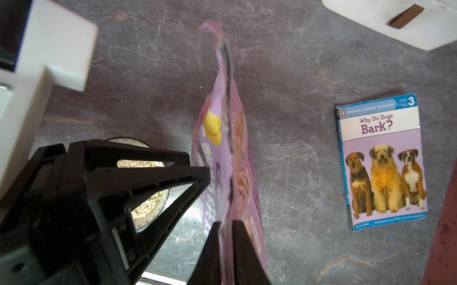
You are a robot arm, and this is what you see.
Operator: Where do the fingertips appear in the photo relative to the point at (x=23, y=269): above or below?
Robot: above
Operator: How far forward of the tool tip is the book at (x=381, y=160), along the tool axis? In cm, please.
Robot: 20.1
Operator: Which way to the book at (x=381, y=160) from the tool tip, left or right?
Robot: right
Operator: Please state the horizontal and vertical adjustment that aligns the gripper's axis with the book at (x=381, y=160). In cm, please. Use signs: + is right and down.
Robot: (30.0, 8.5)
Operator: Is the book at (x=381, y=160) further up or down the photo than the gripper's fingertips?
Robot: up
